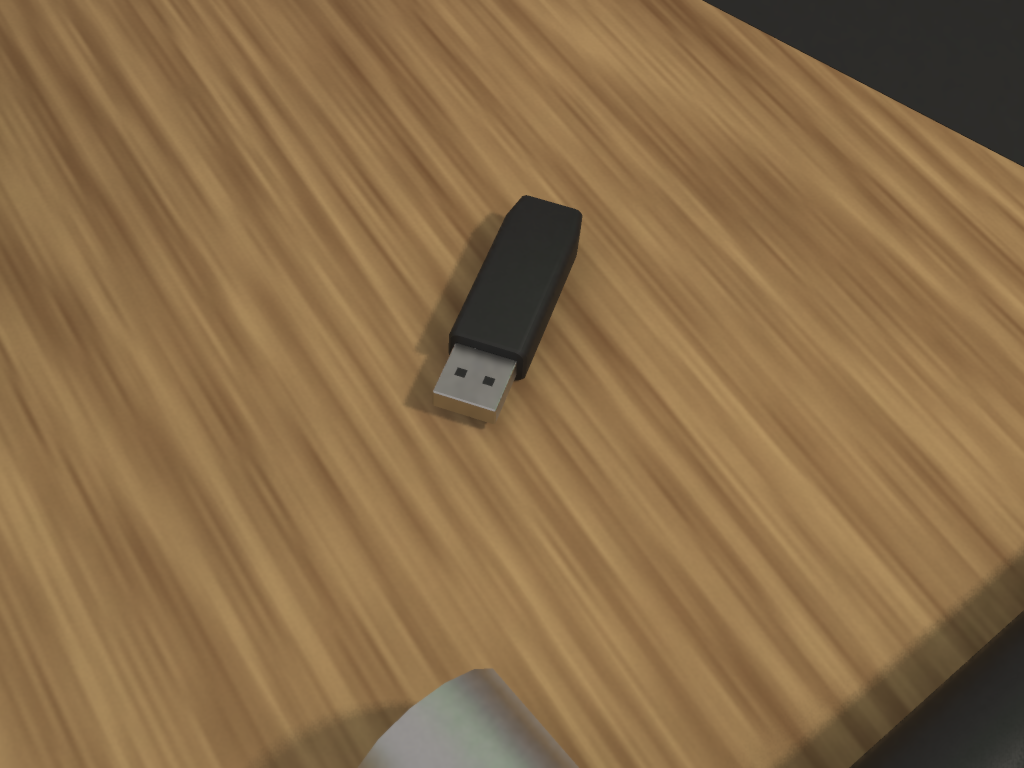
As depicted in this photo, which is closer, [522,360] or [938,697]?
[938,697]

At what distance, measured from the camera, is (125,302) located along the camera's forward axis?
266 millimetres

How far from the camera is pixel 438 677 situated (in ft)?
0.736

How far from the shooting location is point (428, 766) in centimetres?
18.9

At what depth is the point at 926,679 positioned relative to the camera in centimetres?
22.8

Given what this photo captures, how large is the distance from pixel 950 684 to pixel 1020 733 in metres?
0.013

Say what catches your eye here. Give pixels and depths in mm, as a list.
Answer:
- plug (508, 307): 258 mm

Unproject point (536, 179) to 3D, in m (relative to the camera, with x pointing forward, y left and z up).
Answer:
(0.290, -0.005, 0.042)

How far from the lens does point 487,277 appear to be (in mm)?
262

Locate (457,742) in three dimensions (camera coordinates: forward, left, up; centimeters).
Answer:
(19.0, 0.7, -4.9)

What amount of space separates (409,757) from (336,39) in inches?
7.00

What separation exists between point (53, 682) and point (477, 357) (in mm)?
90

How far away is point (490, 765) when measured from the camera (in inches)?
7.43

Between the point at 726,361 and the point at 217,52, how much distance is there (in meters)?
0.133

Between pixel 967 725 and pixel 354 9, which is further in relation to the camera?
pixel 354 9

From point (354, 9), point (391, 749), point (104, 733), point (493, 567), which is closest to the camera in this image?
point (391, 749)

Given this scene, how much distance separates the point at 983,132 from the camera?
0.304 meters

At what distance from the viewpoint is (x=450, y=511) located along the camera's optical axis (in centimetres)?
24.2
